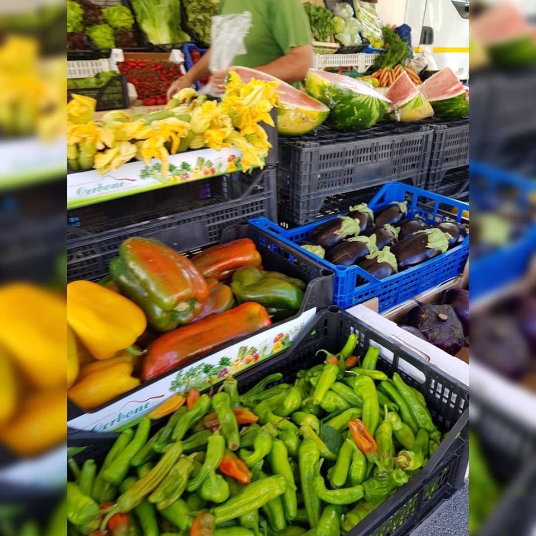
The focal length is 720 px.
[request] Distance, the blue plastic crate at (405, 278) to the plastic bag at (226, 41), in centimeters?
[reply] Roughly 91.5 centimeters.
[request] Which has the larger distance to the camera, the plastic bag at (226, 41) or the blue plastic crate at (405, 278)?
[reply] the plastic bag
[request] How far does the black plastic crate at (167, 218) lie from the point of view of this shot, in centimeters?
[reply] About 178.9 centimeters.
